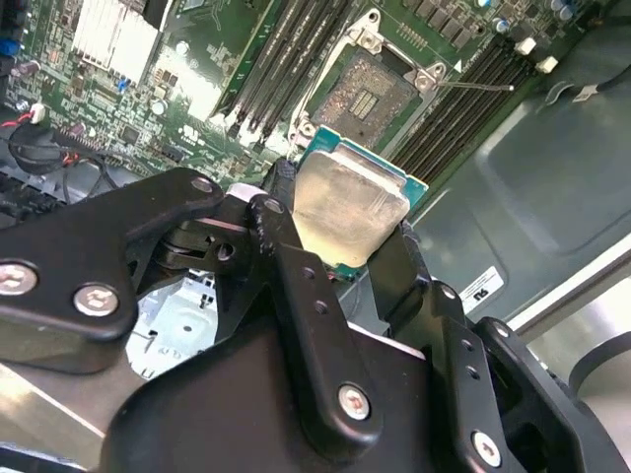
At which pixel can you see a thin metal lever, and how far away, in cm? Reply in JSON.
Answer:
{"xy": [480, 86], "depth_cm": 26.4}

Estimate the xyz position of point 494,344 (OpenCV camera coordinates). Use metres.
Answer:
(0.049, 0.030, 0.105)

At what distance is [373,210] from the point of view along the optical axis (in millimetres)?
142

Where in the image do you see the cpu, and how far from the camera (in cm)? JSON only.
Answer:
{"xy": [350, 202], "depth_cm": 14.0}

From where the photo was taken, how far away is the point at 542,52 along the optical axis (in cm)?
23.8

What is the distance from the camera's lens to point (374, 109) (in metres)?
0.273

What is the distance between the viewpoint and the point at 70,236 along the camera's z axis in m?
0.068

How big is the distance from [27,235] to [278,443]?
0.053m

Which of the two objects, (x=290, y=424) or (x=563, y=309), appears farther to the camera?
(x=563, y=309)

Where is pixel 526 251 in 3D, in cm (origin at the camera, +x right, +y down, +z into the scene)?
(11.5, 0.9, 21.0)

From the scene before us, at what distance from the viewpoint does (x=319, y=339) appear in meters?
0.070

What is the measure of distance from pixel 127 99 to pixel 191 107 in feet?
0.148

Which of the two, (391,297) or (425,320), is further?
(391,297)

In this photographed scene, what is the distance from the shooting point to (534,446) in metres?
0.088

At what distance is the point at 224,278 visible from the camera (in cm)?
10.8

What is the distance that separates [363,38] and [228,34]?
0.086m

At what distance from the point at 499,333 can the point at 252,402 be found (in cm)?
7.6

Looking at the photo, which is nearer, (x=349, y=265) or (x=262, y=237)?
(x=262, y=237)

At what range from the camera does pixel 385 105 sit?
0.890ft
